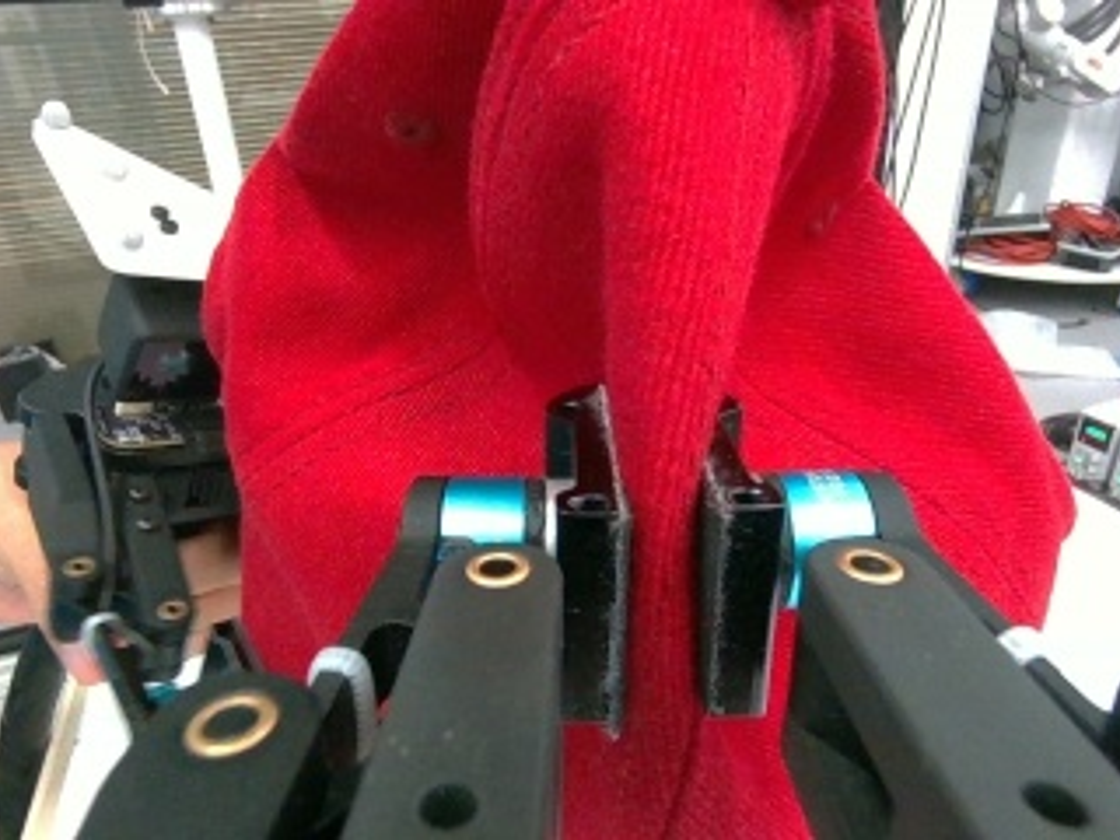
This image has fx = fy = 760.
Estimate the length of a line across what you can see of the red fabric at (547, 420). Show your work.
Real span ≈ 14.3 cm
Opposite edges: (229, 420), (1030, 420)
Apparent span = 1030 - 229 = 801 px
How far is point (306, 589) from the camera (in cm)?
12.5
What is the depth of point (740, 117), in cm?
8.8
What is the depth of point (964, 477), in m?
0.130
